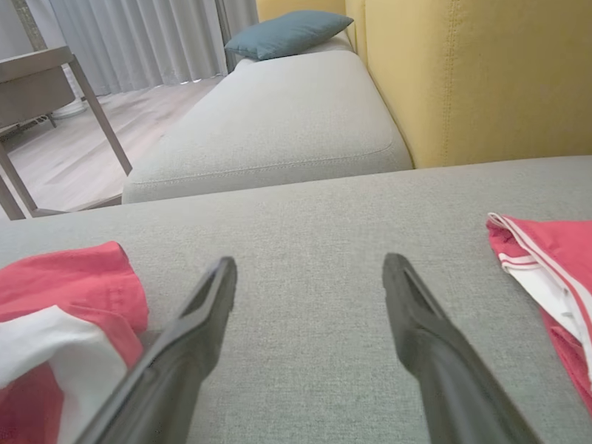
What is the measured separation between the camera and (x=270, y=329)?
0.259 m

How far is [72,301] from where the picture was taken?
0.630 ft

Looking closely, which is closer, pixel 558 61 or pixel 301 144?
pixel 558 61

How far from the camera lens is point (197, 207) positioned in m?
0.454

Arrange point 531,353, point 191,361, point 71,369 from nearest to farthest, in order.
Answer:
1. point 191,361
2. point 71,369
3. point 531,353

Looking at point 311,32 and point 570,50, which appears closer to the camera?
point 570,50

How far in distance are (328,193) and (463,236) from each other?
0.549 feet

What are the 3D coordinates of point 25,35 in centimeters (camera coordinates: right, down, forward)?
(-229.8, -158.4, 311.7)

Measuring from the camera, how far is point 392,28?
0.807 m

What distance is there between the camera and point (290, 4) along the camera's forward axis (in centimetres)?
257.3

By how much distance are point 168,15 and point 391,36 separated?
11.041 feet

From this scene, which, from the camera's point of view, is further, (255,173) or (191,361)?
(255,173)

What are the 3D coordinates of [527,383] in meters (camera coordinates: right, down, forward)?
(0.132, 0.092, 0.197)

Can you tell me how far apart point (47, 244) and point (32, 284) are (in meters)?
0.273

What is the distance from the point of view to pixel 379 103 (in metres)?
0.841

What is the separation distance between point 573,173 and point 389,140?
31.8 cm

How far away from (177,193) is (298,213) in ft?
1.189

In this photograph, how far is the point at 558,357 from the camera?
0.679 ft

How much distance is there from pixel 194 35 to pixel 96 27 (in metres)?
0.964

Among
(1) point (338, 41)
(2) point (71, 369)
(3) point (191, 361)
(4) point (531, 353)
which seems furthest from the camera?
(1) point (338, 41)

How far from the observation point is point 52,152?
90.83 inches

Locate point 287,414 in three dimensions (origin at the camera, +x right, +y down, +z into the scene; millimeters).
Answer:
(-5, 113, 208)

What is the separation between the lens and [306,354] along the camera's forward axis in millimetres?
237
